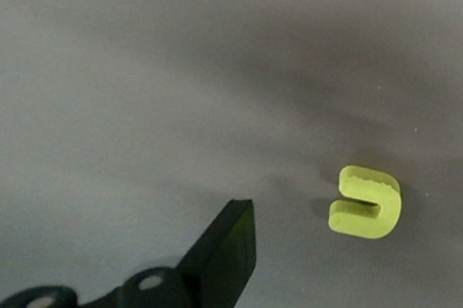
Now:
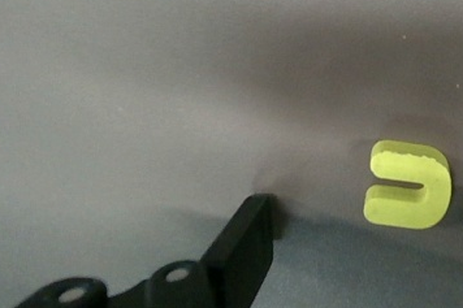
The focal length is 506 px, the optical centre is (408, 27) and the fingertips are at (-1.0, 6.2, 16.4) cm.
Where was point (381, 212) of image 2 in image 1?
[342, 223]
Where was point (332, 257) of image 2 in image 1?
[297, 255]
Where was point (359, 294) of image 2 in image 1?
[315, 285]
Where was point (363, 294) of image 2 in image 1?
[319, 285]
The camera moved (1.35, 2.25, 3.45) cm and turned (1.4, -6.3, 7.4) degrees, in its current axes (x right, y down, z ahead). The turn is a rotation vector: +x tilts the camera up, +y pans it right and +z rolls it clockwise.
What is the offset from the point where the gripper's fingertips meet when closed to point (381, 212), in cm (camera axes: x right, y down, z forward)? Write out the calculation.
Same point in image 1: (342, 223)
Lens distortion: small
Without the rotation = (342, 223) rotated by (-1.4, 6.3, -7.4) degrees = (424, 240)
Parallax in x = 424 − 381 = 43 px
Pixels from centre = 424 − 408 = 16 px
Depth = (focal length × move right − pixels from centre × move ahead) ÷ parallax = (506 × 1.35 − 16 × 3.45) ÷ 43 = (683.1 − 55.2) ÷ 43 = 627.9 ÷ 43 = 14.6 cm
Right of the camera = (x − centre x) × depth ÷ focal length = (381 − 408) × 14.6 ÷ 506 = -0.8 cm
Down from the camera = (y − centre y) × depth ÷ focal length = (212 − 27) × 14.6 ÷ 506 = 5.3 cm
Offset = (right, down, depth) − fingertips = (-0.8, 5.3, 14.6) − (-1.0, 6.2, 16.4) = (0.2, -0.9, -1.8) cm
Between the fingers? maybe
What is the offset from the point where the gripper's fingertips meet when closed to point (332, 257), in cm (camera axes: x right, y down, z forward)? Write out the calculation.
Same point in image 1: (297, 255)
Lens distortion: small
Without the rotation = (297, 255) rotated by (-1.4, 6.3, -7.4) degrees = (384, 275)
Parallax in x = 384 − 332 = 52 px
Pixels from centre = 384 − 408 = -24 px
Depth = (focal length × move right − pixels from centre × move ahead) ÷ parallax = (506 × 1.35 − (-24) × 3.45) ÷ 52 = (683.1 − (-82.8)) ÷ 52 = 765.9 ÷ 52 = 14.7 cm
Right of the camera = (x − centre x) × depth ÷ focal length = (332 − 408) × 14.7 ÷ 506 = -2.2 cm
Down from the camera = (y − centre y) × depth ÷ focal length = (257 − 27) × 14.7 ÷ 506 = 6.7 cm
Offset = (right, down, depth) − fingertips = (-2.2, 6.7, 14.7) − (-1.0, 6.2, 16.4) = (-1.2, 0.5, -1.7) cm
Between the fingers? yes
